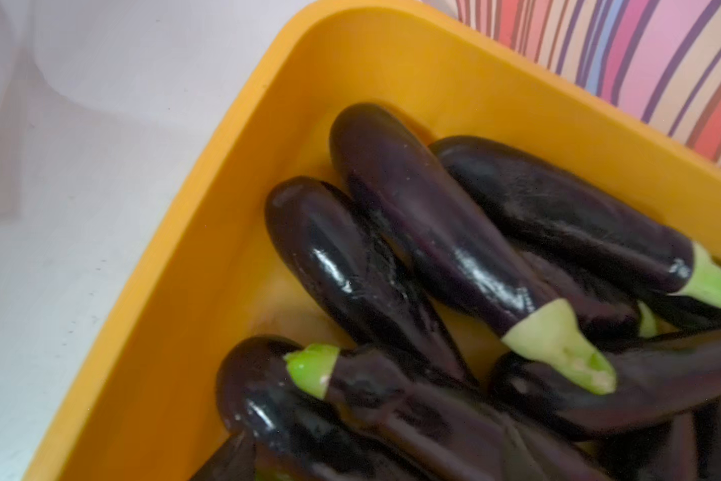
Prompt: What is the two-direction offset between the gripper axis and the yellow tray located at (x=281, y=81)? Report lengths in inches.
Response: The gripper should go 1.5 inches to the left and 3.3 inches up.

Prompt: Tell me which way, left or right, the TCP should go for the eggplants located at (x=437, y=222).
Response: Easy: right.

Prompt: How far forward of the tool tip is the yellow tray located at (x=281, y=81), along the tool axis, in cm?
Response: 7.6 centimetres from the fingertips.

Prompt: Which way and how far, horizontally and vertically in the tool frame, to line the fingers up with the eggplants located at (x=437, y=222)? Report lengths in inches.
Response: To center the eggplants located at (x=437, y=222) on the tool axis, the gripper moves 0.8 inches to the right and 1.5 inches up.

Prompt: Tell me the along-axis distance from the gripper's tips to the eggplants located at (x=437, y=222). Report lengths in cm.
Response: Approximately 5.9 centimetres.

